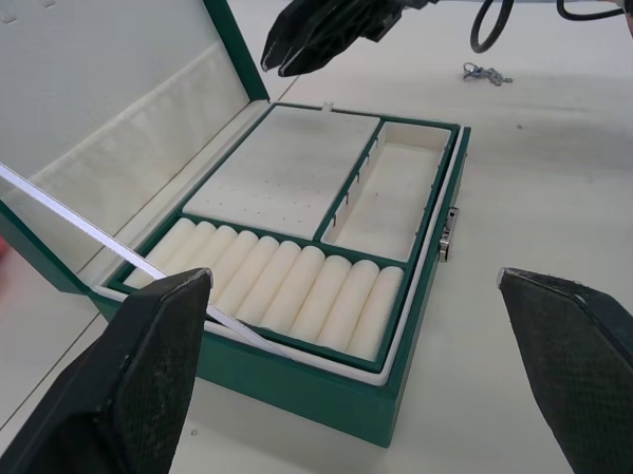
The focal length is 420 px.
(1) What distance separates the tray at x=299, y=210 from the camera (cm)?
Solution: approx. 25.5 cm
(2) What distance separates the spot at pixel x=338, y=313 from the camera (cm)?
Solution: approx. 20.0 cm
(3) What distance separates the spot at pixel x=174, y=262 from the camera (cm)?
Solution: approx. 23.4 cm
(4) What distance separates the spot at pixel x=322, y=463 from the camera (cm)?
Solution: approx. 20.5 cm
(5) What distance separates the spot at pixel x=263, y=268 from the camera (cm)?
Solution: approx. 22.6 cm
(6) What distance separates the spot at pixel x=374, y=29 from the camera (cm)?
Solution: approx. 25.0 cm
